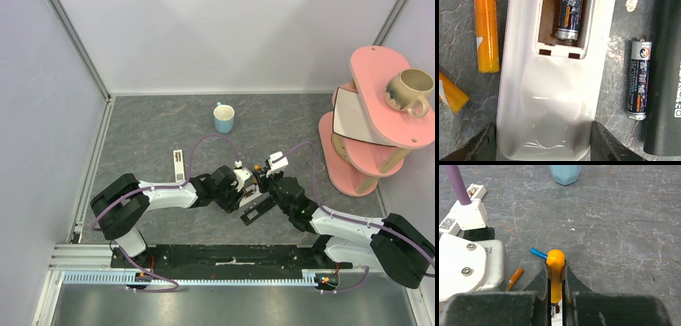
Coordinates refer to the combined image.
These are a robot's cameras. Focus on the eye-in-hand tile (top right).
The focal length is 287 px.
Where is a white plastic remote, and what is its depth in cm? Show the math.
Position in the image: (544, 100)
Opposite edges: (505, 33), (607, 43)
Apparent span = √((607 - 505)² + (43 - 33)²) = 102 px
True span ≈ 4.7 cm
Depth = focal length · true span / apparent span = 287 · 4.7 / 102 = 13.2 cm
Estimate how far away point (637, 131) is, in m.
0.166
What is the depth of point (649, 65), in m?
0.149
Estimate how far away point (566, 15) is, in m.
0.127
